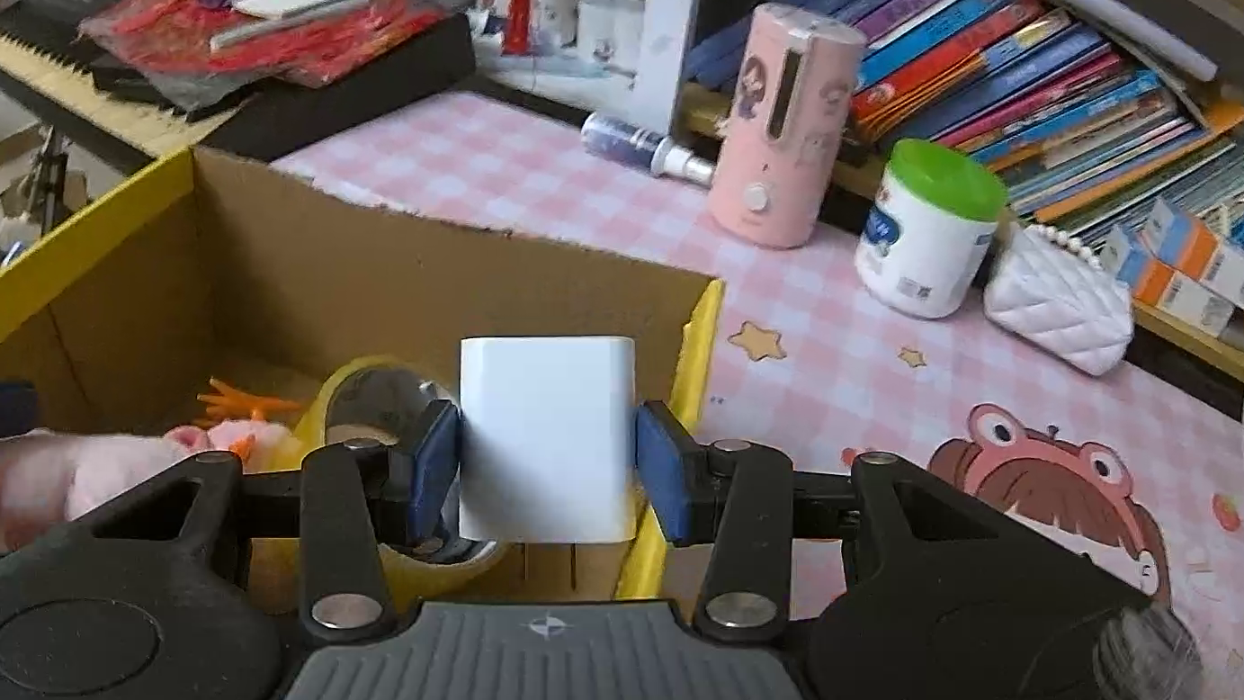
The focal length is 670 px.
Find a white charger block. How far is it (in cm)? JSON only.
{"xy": [544, 403], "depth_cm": 13.3}
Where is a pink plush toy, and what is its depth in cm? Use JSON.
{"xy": [4, 492], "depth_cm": 14.0}
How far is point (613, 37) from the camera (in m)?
0.736
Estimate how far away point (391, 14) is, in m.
0.626
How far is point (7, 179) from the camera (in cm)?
181.6
